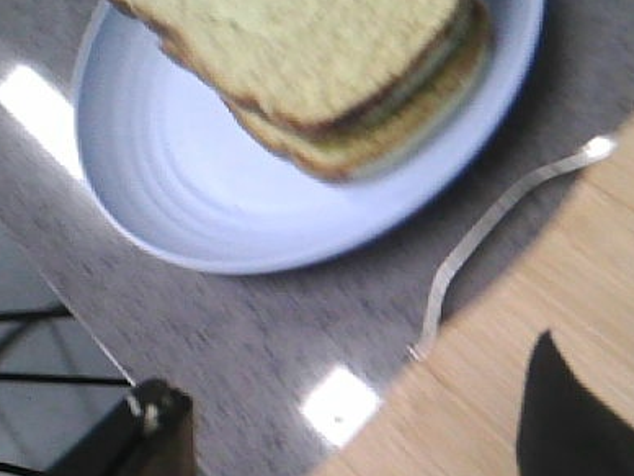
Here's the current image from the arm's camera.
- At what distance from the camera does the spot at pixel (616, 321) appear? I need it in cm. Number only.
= 26.8
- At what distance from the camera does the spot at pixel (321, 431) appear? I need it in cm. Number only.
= 31.6
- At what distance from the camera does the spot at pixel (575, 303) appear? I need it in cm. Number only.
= 27.5
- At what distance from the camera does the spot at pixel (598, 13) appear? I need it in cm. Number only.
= 32.4
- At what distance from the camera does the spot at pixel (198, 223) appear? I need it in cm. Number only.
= 36.7
